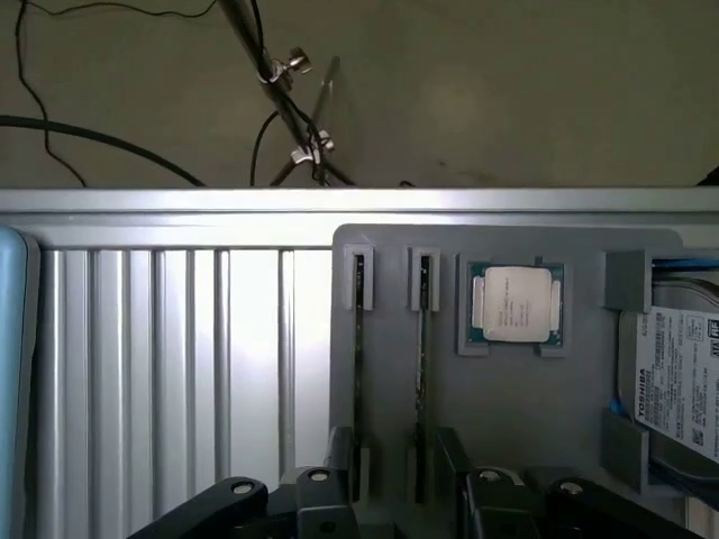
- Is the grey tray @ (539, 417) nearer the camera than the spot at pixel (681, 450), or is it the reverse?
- Going with the spot at pixel (681, 450).
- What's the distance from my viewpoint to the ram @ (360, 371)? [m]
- 0.260 m or so.
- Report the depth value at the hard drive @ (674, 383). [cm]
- The hard drive @ (674, 383) sits about 20.7 cm away.
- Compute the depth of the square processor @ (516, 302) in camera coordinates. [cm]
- Depth: 24.7 cm.
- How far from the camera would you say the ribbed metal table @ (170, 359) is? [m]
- Estimated at 0.272 m.
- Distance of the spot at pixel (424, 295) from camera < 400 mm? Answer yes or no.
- Yes
